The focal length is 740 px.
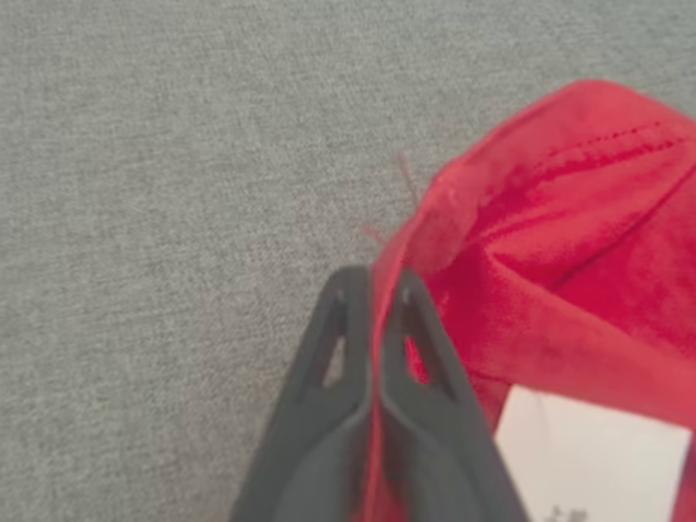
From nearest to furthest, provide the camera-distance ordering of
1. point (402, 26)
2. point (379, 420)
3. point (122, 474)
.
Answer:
point (379, 420)
point (122, 474)
point (402, 26)

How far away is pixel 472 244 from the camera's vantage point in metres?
0.13

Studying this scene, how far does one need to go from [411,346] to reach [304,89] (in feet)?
0.36

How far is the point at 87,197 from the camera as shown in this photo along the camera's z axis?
0.532ft

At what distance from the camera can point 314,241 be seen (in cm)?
16.0

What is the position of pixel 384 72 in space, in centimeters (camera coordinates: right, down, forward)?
(1.0, -4.9, 19.1)

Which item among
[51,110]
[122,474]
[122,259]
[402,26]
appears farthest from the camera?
[402,26]

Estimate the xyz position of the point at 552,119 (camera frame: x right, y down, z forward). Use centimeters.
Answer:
(4.1, -2.8, 14.3)

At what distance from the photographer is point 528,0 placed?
0.713 ft

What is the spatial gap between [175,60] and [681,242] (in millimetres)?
129

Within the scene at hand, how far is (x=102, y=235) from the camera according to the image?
0.516 ft

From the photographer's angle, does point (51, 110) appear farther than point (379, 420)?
Yes

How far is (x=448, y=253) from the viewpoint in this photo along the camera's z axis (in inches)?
4.93

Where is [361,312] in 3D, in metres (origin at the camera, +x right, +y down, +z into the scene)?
(0.002, 0.007, 0.096)

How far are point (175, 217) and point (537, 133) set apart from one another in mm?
78

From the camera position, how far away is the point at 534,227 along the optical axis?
139 mm

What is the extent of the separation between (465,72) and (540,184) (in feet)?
0.21

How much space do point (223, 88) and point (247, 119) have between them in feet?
0.04

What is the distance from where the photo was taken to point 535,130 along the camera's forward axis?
142mm

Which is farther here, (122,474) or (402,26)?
(402,26)

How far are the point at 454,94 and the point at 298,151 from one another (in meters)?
0.05

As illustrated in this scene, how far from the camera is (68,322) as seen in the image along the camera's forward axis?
145 mm
